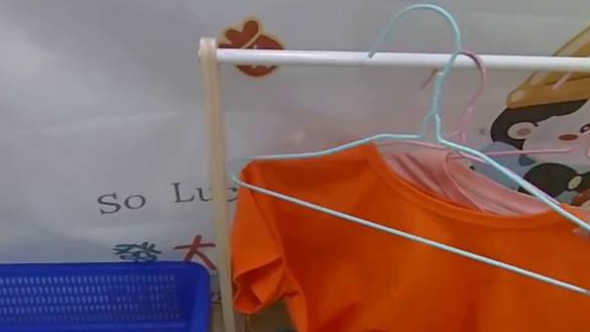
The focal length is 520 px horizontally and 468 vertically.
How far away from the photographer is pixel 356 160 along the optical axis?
0.52m

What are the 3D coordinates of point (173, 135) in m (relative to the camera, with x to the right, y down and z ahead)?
(-0.127, -0.034, 0.559)

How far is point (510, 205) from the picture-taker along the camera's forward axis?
1.775 feet

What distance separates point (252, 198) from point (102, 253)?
0.23 meters

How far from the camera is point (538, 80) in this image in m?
0.49

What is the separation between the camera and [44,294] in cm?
69.4

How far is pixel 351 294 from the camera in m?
0.59

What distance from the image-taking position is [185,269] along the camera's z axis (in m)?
0.69

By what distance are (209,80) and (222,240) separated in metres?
0.19

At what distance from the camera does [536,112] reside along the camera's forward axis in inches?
20.80

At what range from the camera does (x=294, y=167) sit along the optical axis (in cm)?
56.2

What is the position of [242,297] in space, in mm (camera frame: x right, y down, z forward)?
(-61, 169, 591)

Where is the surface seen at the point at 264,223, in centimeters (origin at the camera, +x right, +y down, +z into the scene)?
(-3.4, 7.2, 57.8)

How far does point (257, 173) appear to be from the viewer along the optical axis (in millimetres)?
580
